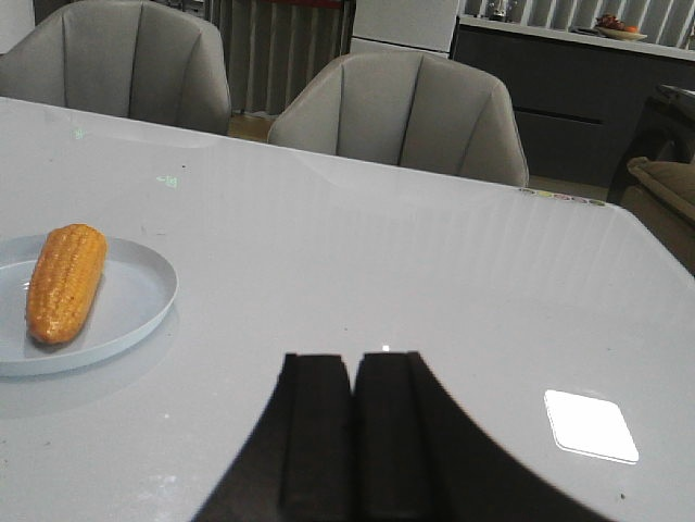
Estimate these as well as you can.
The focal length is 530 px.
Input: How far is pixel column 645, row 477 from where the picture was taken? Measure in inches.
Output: 13.7 in
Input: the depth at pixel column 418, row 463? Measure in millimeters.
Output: 80 mm
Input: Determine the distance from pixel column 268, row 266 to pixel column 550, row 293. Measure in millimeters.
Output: 294 mm
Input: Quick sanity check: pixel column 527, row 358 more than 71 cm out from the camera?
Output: no
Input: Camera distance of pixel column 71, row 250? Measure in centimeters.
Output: 42.6 cm
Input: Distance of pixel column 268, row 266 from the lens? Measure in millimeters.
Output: 529 mm
